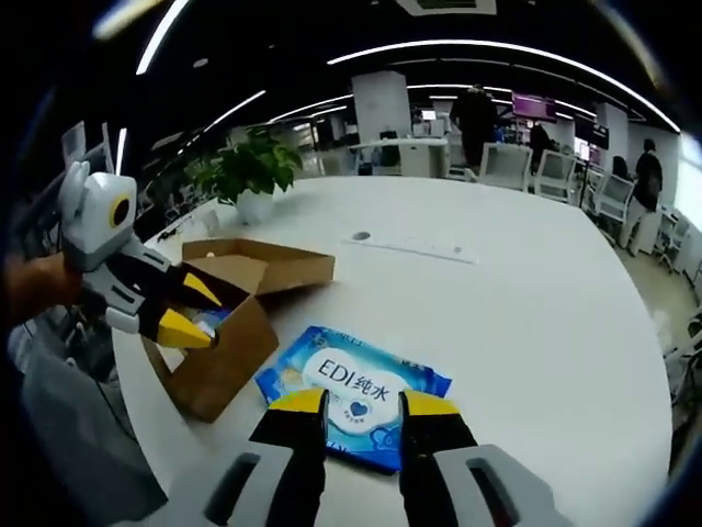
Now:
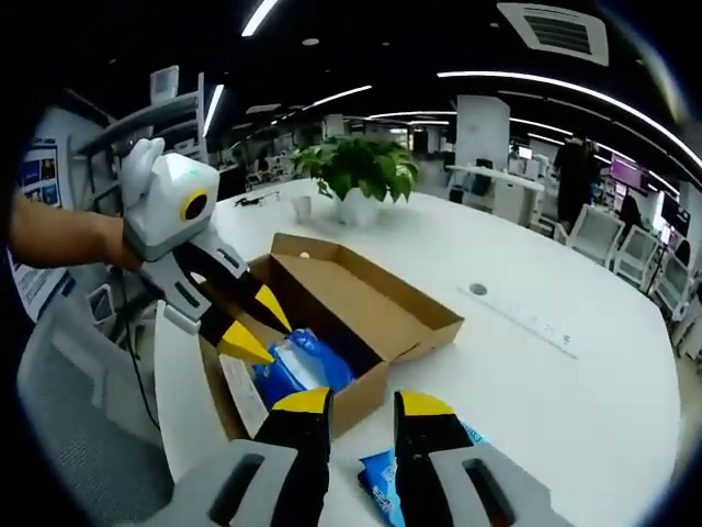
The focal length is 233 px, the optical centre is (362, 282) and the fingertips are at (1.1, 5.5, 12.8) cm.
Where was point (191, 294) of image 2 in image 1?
[126, 294]
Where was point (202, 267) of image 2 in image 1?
[133, 272]
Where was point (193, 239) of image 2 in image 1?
[122, 249]
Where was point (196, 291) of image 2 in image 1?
[131, 291]
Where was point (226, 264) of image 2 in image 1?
[153, 262]
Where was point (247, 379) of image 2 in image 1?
[182, 360]
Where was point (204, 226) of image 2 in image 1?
[129, 236]
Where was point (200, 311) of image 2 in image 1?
[136, 305]
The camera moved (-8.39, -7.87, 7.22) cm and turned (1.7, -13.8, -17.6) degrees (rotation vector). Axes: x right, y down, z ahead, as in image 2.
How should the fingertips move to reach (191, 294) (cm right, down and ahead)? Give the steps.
In image 1: (126, 294)
Lens distortion: too large to triangulate
Estimated depth: about 14.2 cm
Right of the camera: about -13.0 cm
Down from the camera: about 1.0 cm
Offset = (right, down, depth) - fingertips = (-13.0, 1.0, 14.2) - (1.1, 5.5, 12.8) = (-14.1, -4.5, 1.4) cm
Would the fingertips close on that exact spot? no
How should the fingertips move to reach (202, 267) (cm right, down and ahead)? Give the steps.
In image 1: (133, 272)
Lens distortion: too large to triangulate
Estimated depth: about 17.0 cm
Right of the camera: about -14.1 cm
Down from the camera: about -1.3 cm
Offset = (right, down, depth) - fingertips = (-14.1, -1.3, 17.0) - (1.1, 5.5, 12.8) = (-15.2, -6.8, 4.2) cm
Would the fingertips close on that exact spot? no
